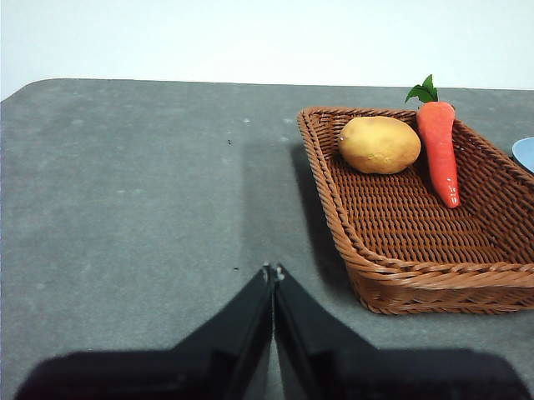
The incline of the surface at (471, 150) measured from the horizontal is 66 degrees.
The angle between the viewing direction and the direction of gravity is 57 degrees.
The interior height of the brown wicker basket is 0.05 m.
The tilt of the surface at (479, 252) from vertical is 90 degrees.
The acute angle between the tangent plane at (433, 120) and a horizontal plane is 31 degrees.
